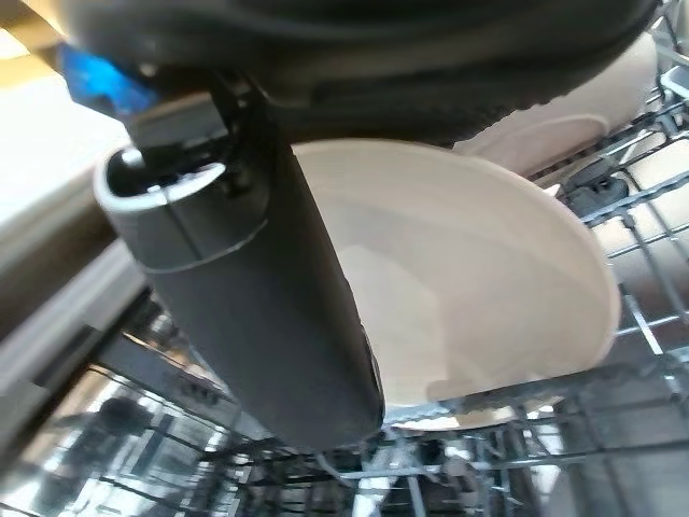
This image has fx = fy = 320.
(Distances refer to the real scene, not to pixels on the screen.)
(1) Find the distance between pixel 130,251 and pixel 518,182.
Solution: Roughly 10.9 cm.
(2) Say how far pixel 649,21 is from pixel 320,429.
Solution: Roughly 11.5 cm.
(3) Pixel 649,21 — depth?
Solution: Roughly 5.0 cm.
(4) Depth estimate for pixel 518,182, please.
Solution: Roughly 10.6 cm.
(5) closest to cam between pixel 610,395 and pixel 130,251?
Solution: Pixel 130,251.
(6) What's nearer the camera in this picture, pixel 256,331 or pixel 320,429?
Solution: Pixel 256,331.
